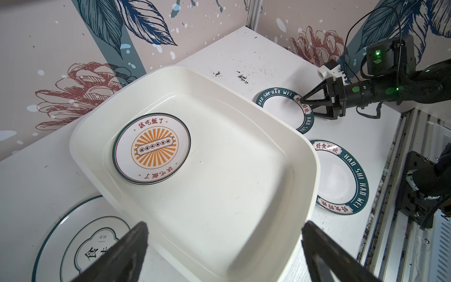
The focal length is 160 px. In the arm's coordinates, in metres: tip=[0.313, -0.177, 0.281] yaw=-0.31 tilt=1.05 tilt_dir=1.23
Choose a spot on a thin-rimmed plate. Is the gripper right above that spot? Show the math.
Thin-rimmed plate: pixel (342, 197)
Going straight down, the gripper lands at: (215, 244)
Error right in the picture ≈ 0.303 m
Error up in the picture ≈ 0.086 m
Picture right, in the arm's axes = (cos(yaw), sin(yaw)) = (cos(-0.31), sin(-0.31)) = (0.952, -0.305)
Picture up, in the arm's axes = (-sin(yaw), cos(yaw)) = (0.305, 0.952)
Move = error right × picture right + error up × picture up = 0.303 × (0.952, -0.305) + 0.086 × (0.305, 0.952) = (0.315, -0.011) m
Goal = tip + move = (0.313, -0.177) + (0.315, -0.011) = (0.628, -0.188) m
Length of the move = √(0.315² + (-0.011)²) = 0.315 m
Lined up (within 0.02 m)? 0.315 ≥ 0.02, so no
